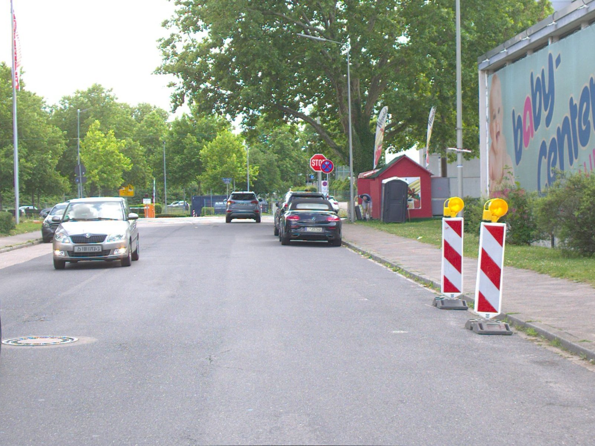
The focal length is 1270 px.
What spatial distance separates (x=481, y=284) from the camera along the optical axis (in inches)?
580

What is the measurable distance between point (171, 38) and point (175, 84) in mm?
2975

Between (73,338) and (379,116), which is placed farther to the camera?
(379,116)

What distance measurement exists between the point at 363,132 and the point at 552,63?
855 inches

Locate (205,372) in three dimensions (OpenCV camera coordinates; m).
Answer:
(-0.78, 1.27, 10.86)

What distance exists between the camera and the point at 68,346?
12692 mm

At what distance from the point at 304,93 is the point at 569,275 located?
2108 inches

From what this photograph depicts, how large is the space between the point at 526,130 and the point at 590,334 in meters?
36.8

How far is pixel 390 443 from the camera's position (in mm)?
7873

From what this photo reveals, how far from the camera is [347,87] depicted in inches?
2548

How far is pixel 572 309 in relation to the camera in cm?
1623

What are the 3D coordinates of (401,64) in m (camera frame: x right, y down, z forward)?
(5.59, -8.47, 68.64)

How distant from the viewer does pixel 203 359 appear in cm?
1190

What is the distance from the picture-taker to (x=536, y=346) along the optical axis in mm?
13390

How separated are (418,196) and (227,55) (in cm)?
1234

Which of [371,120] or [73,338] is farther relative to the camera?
[371,120]

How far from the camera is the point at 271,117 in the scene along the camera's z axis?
7141cm

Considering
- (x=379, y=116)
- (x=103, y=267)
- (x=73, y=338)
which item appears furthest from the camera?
(x=379, y=116)

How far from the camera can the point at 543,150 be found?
46.5m

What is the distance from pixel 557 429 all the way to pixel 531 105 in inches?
1610

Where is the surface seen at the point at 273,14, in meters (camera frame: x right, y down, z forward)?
(-1.11, -9.64, 59.17)

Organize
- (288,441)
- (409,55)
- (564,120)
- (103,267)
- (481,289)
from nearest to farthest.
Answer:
(288,441) → (481,289) → (103,267) → (564,120) → (409,55)

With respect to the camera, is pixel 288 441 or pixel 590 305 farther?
pixel 590 305
